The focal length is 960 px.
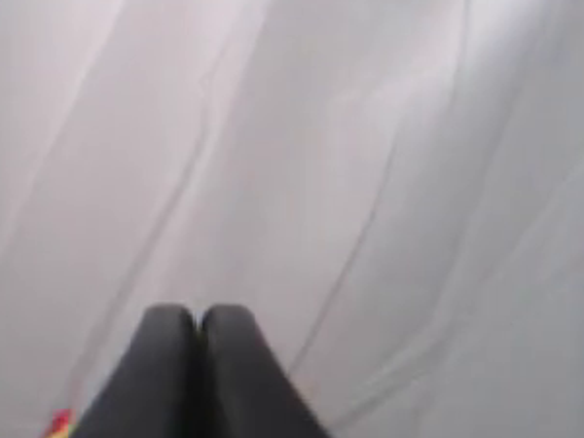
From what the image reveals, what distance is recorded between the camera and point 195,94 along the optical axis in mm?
862

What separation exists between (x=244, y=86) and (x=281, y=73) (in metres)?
0.037

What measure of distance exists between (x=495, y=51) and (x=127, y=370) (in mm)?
856

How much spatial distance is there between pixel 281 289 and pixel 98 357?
0.175 meters

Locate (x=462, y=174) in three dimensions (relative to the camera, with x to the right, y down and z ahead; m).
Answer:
(0.156, -0.043, 0.910)

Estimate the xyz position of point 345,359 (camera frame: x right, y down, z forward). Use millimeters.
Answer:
(47, 125, 897)

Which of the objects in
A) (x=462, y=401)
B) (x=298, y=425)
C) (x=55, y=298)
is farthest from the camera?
(x=462, y=401)

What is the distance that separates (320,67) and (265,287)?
0.208m

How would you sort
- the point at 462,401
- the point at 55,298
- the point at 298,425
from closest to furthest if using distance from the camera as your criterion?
the point at 298,425 → the point at 55,298 → the point at 462,401

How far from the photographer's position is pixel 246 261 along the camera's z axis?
0.877 m

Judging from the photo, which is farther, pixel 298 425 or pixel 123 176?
pixel 123 176

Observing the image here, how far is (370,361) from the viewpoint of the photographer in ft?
2.959

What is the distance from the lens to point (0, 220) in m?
0.838

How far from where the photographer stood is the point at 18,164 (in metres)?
0.837

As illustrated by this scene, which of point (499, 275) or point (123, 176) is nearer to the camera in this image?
point (123, 176)

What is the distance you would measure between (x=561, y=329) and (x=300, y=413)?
88.2 cm

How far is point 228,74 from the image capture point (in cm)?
86.7

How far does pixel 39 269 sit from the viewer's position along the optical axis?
84.5cm

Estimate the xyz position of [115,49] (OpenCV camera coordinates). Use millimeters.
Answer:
(-159, -153, 847)

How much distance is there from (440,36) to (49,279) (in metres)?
0.423

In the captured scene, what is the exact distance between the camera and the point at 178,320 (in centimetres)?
11.3

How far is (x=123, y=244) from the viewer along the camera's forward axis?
2.811 ft
